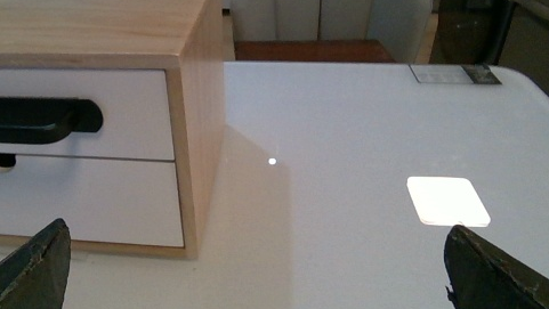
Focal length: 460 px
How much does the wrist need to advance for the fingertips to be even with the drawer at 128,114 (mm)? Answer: It's 236 mm.
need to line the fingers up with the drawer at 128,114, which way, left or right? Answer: Pretty sure it's left.
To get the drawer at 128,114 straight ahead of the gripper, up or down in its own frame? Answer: Move down.
